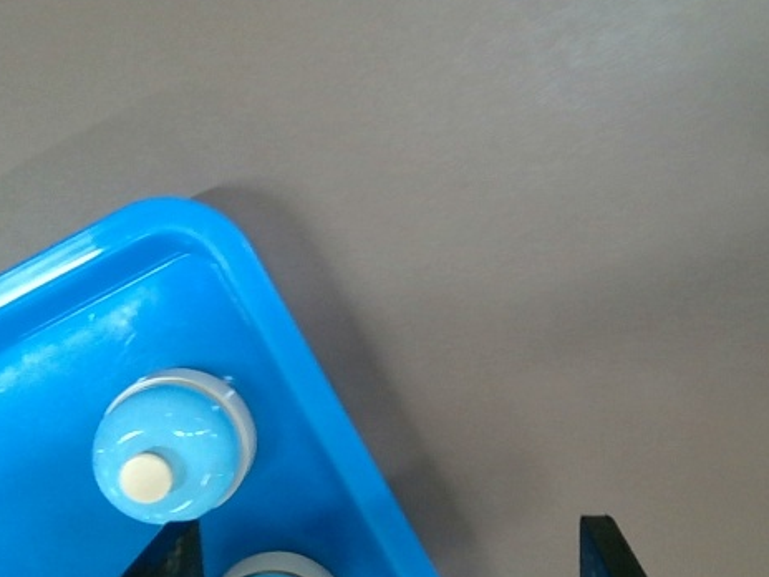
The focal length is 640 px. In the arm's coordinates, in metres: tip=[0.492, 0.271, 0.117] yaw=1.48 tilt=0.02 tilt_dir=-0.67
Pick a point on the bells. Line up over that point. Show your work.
Bells: at (173, 446)
Going straight down, the gripper lands at: (409, 393)
Offset right in the image ≈ -0.090 m
Offset up in the image ≈ -0.009 m
Image right, in the arm's axes = (cos(yaw), sin(yaw)) = (cos(1.48), sin(1.48)) = (0.091, 0.996)
Image up, in the arm's axes = (-sin(yaw), cos(yaw)) = (-0.996, 0.091)
Move = offset right * image right + offset up * image up = -0.090 * (0.091, 0.996) + (-0.009) * (-0.996, 0.091) = (0.001, -0.090) m
New position = tip + move = (0.492, 0.271) + (0.001, -0.090) = (0.493, 0.181) m
Length of the move = sqrt(0.001^2 + (-0.090)^2) = 0.090 m
Already lined up (within 0.02 m)? 0.090 >= 0.02, so no
